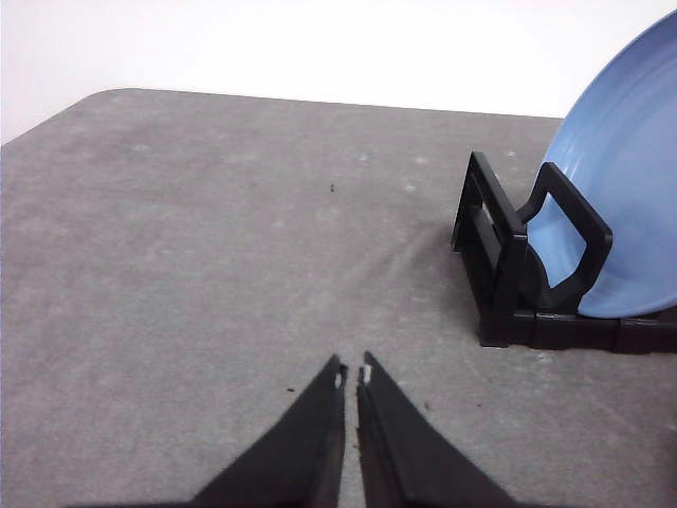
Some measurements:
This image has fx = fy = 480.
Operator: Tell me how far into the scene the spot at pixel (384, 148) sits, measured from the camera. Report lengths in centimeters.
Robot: Depth: 57.3 cm.
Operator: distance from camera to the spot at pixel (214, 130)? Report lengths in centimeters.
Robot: Roughly 59.3 cm from the viewpoint.
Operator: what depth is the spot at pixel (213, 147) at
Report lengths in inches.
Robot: 21.6 in.
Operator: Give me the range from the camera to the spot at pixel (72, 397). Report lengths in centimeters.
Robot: Somewhere near 24.9 cm.
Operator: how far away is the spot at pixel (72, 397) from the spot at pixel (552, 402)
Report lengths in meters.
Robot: Estimated: 0.254 m.
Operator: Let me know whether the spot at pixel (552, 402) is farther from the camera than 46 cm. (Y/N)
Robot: N
